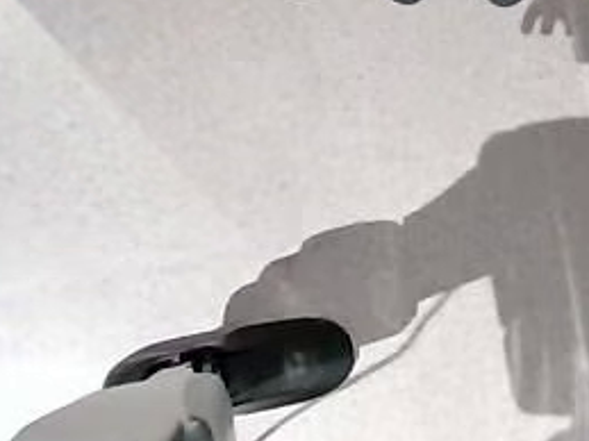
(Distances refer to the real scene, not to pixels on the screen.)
distance the point at (287, 308) to the point at (117, 180): 180 millimetres.
lens-to-point at (394, 67) distance: 657 millimetres.
lens-to-point at (287, 308) distance: 610 millimetres.
line length the point at (451, 46) to the point at (255, 42): 182 millimetres.
the point at (308, 296) distance from viewpoint: 612 millimetres.
depth of the point at (117, 180): 644 millimetres.
